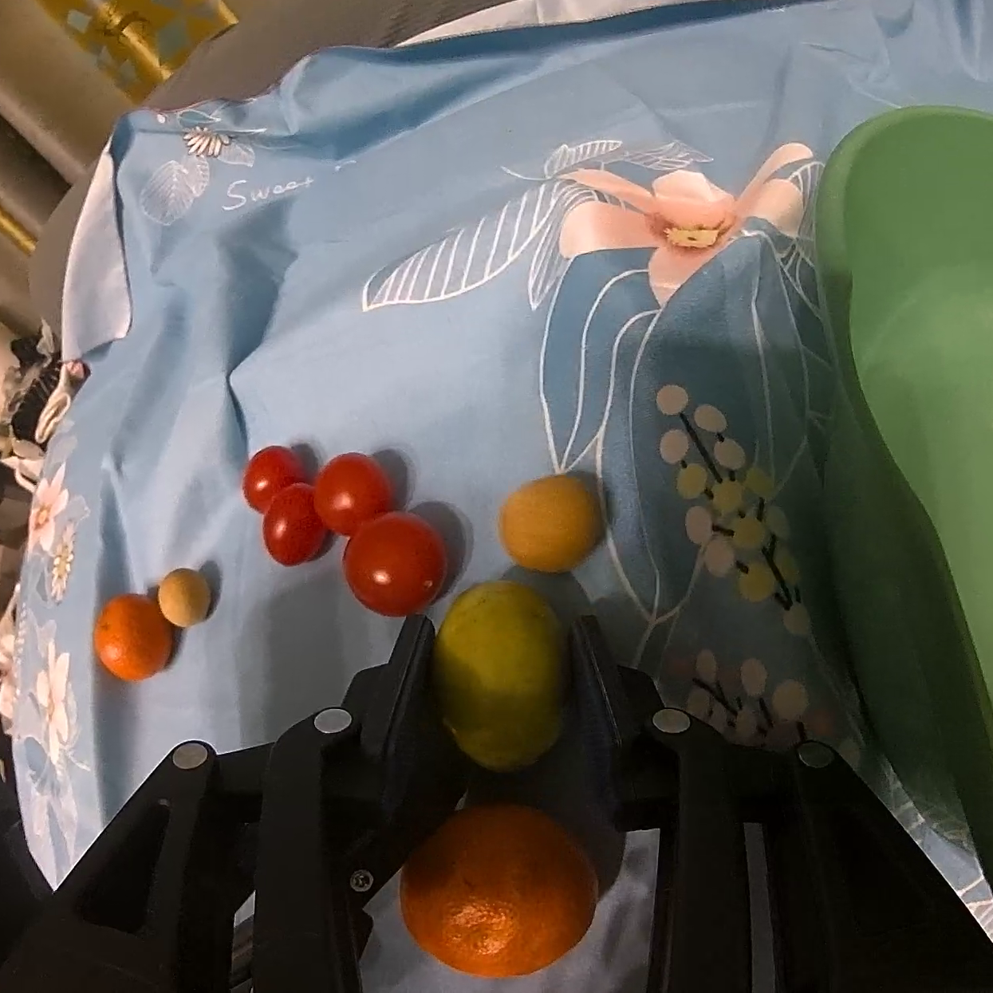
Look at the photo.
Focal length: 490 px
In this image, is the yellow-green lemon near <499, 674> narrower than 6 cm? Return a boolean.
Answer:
True
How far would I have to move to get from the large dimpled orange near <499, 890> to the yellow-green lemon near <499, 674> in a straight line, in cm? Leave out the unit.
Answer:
4.7
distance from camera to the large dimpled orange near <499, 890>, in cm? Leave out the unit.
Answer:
7.4
